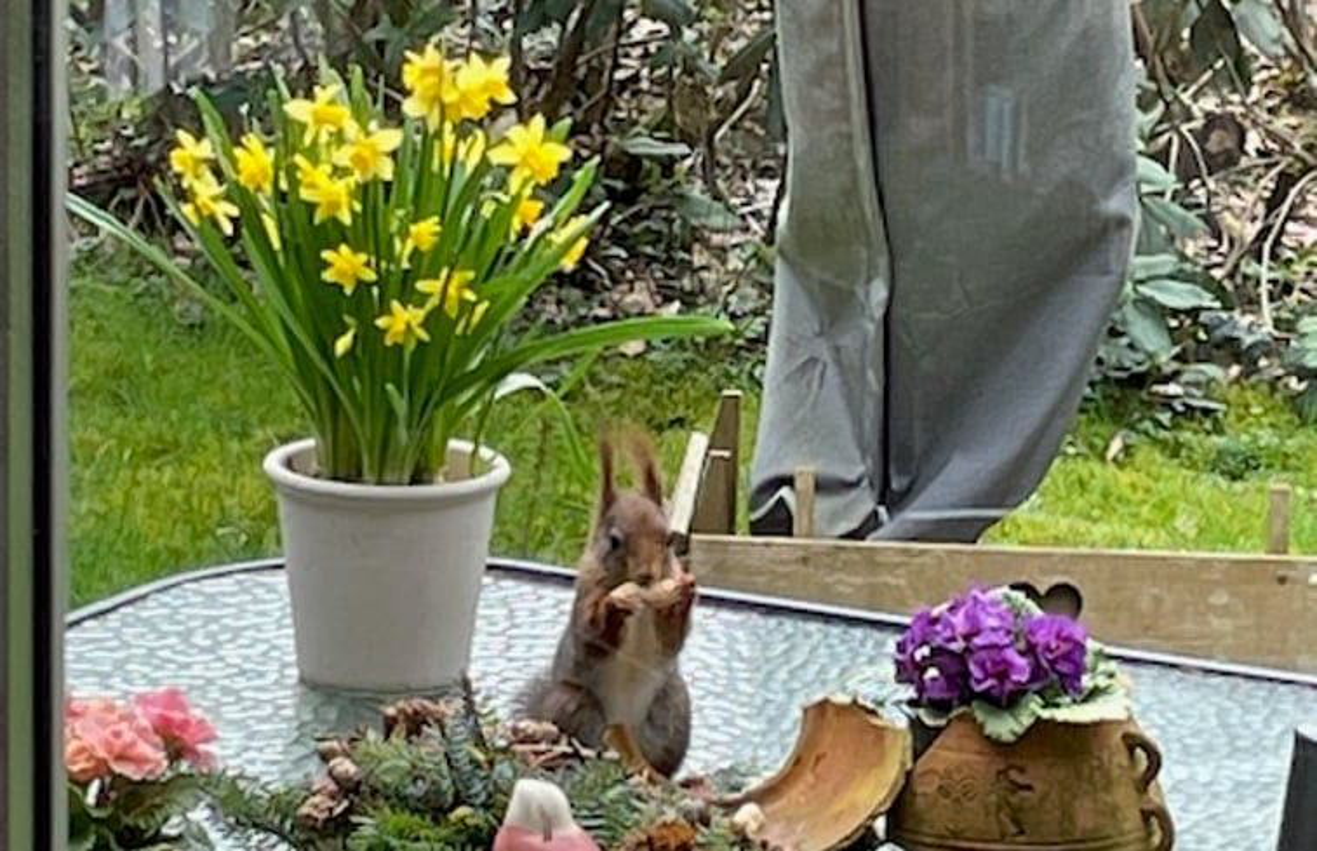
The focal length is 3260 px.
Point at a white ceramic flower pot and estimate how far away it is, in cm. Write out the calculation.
Location: (383, 571)
Edges: (380, 486), (388, 690)
Span in the image = sqrt((388 - 380)^2 + (690 - 486)^2) = 204 px
Actual span: about 13.5 cm
Depth = focal length * actual span / span in the image = 3260 * 13.5 / 204 = 215.7 cm
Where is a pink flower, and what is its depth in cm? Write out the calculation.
Location: (110, 742)
Edges: (65, 726), (167, 763)
Span in the image = sqrt((167 - 65)^2 + (763 - 726)^2) = 109 px
Actual span: about 5.7 cm
Depth = focal length * actual span / span in the image = 3260 * 5.7 / 109 = 170.5 cm
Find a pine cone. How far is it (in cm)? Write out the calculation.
Location: (420, 716)
Edges: (385, 723), (461, 705)
Span in the image = sqrt((461 - 385)^2 + (723 - 705)^2) = 78 px
Actual span: about 4.7 cm
Depth = focal length * actual span / span in the image = 3260 * 4.7 / 78 = 196.4 cm
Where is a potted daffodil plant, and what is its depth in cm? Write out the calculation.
Location: (388, 329)
Edges: (394, 690), (409, 53)
Span in the image = sqrt((409 - 394)^2 + (690 - 53)^2) = 637 px
Actual span: about 42.4 cm
Depth = focal length * actual span / span in the image = 3260 * 42.4 / 637 = 217.0 cm
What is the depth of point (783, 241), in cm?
285.9
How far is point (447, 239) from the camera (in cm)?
217.4
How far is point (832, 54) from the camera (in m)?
2.75
